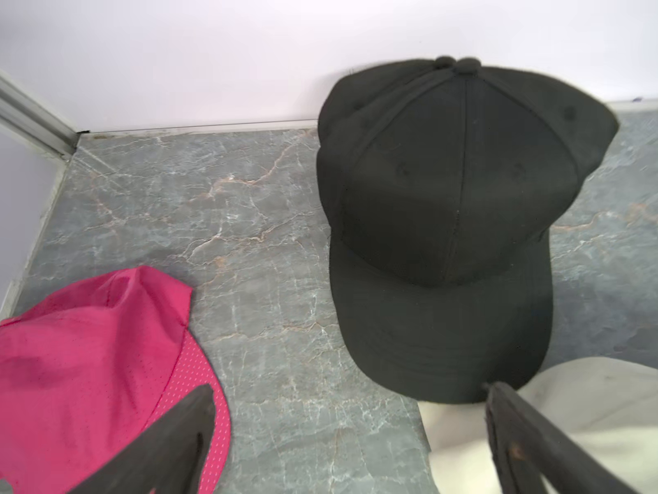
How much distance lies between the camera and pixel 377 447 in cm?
22.2

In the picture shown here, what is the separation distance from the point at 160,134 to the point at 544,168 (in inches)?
15.92

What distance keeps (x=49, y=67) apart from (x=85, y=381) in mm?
329

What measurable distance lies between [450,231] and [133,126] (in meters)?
0.430

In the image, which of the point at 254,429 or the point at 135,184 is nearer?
the point at 254,429

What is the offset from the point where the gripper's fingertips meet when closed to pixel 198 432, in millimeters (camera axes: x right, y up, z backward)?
(-48, -7, 2)

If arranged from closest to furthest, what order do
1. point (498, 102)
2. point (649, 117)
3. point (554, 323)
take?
1. point (498, 102)
2. point (554, 323)
3. point (649, 117)

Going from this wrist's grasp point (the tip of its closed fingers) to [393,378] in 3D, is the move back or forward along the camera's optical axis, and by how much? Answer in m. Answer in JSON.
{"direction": "forward", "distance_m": 0.115}

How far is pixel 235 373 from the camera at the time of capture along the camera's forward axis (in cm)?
25.7

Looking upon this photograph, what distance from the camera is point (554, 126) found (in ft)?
0.519

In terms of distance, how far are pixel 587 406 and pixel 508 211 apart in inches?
4.57

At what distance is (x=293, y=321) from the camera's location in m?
0.263

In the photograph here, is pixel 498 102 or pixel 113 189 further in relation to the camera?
pixel 113 189

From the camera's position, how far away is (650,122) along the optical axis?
10.63 inches

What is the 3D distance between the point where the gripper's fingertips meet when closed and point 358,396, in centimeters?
15.7

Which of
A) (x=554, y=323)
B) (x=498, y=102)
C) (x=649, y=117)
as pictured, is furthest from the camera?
(x=649, y=117)

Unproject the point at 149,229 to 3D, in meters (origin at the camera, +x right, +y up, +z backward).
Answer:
(-0.197, 0.018, -0.318)

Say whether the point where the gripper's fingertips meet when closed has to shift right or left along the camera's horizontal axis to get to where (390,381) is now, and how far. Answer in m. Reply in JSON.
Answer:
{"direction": "right", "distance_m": 0.042}

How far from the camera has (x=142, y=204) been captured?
33.0cm

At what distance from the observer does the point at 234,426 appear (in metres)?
0.243

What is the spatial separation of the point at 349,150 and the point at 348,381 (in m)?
0.178

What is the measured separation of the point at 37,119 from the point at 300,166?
13.63 inches

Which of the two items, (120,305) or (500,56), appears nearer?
(120,305)

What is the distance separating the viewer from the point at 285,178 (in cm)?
31.2

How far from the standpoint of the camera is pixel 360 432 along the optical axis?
22.7 centimetres

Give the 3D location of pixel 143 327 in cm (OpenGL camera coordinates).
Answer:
(-15.7, -6.4, -24.6)

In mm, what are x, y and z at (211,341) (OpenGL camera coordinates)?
(-110, -83, -269)
